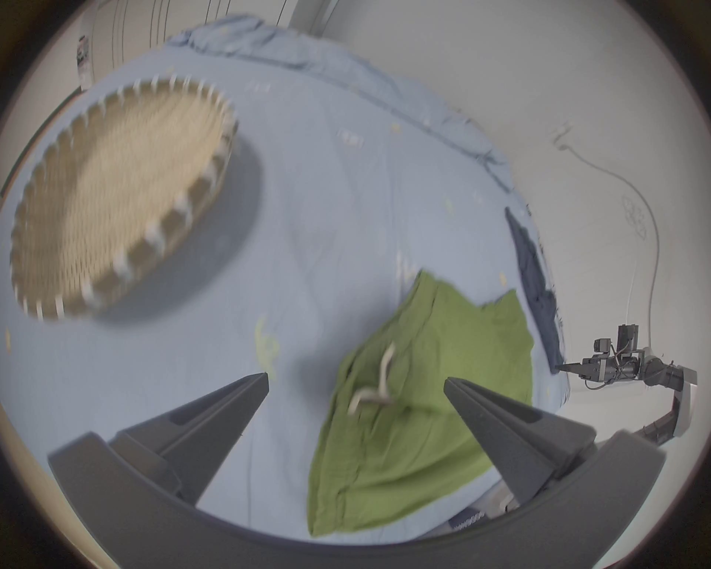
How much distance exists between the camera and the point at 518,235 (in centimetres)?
54.8

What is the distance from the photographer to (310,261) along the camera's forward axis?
194mm

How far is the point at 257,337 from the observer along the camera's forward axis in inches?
6.01

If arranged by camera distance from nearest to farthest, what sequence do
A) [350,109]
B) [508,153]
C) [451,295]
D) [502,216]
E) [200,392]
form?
[200,392] < [451,295] < [350,109] < [502,216] < [508,153]

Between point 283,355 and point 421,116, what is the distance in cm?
70.2

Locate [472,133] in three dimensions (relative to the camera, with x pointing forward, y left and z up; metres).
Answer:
(0.550, -0.452, 0.586)

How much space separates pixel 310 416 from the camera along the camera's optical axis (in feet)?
0.494

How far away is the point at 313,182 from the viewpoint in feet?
0.736

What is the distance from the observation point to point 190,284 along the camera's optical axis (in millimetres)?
137

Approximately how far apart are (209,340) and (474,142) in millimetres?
936

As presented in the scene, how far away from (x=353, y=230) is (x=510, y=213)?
28.38 inches

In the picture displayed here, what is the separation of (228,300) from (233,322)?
20 millimetres

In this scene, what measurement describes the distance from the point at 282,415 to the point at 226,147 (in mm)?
227

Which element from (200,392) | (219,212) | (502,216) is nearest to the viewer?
(200,392)

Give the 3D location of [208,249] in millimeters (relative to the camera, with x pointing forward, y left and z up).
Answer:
(151, 139, 33)

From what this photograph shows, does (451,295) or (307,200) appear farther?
(451,295)

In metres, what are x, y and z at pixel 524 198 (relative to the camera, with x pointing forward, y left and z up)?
(0.881, -1.043, 0.533)

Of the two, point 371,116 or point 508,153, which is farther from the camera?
point 508,153

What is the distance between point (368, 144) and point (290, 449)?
44.7cm

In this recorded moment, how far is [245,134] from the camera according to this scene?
0.198m

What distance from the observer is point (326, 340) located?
0.178m

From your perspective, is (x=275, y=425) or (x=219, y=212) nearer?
(x=275, y=425)

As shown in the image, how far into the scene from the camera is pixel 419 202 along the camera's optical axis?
12.32 inches
